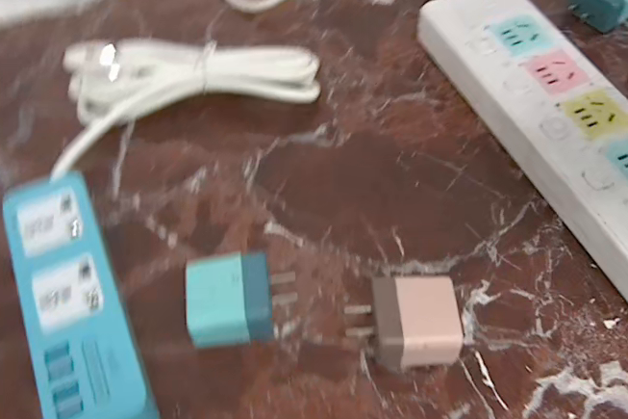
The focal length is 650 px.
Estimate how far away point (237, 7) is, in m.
0.54
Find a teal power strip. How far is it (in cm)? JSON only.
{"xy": [83, 352], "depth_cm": 33.1}
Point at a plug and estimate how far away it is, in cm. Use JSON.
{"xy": [230, 300], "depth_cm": 35.0}
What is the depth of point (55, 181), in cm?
39.7
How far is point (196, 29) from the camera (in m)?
0.53
